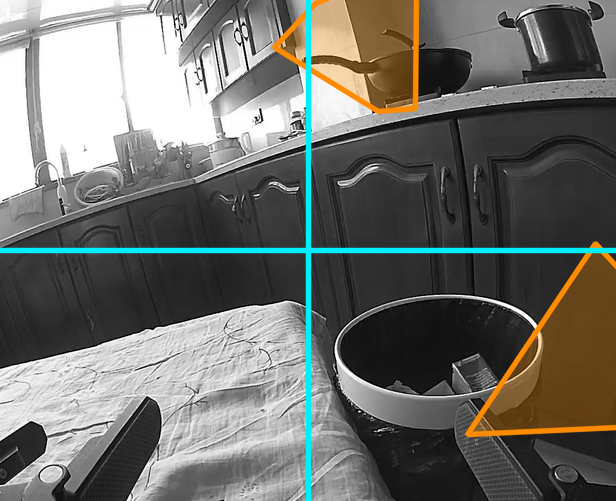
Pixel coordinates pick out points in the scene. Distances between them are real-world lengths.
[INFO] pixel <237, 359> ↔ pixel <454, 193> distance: 0.525 m
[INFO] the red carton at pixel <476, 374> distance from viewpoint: 0.298 m
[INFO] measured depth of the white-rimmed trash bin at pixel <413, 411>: 0.228 m
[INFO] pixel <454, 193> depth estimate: 0.667 m
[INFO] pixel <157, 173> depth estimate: 1.935 m
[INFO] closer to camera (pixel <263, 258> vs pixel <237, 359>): pixel <237, 359>
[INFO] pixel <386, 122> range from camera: 0.729 m
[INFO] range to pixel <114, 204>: 1.479 m
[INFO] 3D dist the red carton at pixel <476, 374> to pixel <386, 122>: 0.589 m
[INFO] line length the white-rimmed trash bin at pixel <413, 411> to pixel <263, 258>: 1.168 m
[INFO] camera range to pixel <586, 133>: 0.422 m
